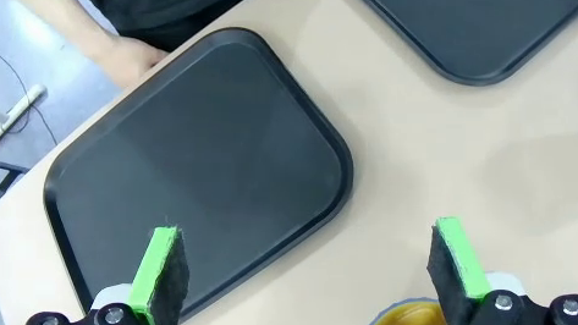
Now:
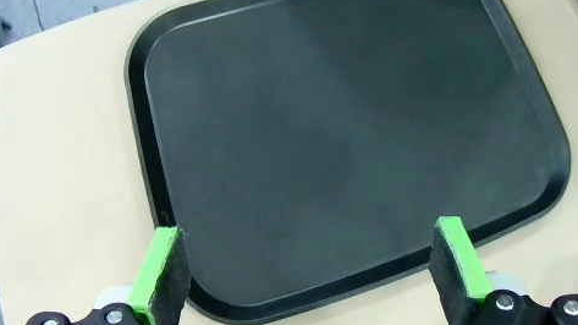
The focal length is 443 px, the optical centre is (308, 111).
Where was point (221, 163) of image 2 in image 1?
[107, 247]
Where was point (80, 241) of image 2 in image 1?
hidden
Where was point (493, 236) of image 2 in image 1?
[284, 249]
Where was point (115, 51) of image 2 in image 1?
[43, 193]
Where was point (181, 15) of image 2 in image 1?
[66, 157]
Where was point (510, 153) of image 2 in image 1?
[298, 176]
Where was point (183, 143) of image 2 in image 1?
[86, 240]
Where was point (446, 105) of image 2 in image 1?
[238, 156]
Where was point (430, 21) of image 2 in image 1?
[219, 93]
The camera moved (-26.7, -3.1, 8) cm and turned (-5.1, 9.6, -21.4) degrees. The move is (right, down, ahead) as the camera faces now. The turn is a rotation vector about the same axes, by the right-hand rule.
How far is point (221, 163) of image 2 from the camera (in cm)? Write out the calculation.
In image 1: (107, 247)
Lens distortion: too large to triangulate
Estimated depth ~ 33.2 cm
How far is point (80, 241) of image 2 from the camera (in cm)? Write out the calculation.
In image 1: hidden, so can't triangulate
Estimated depth ~ 30.6 cm
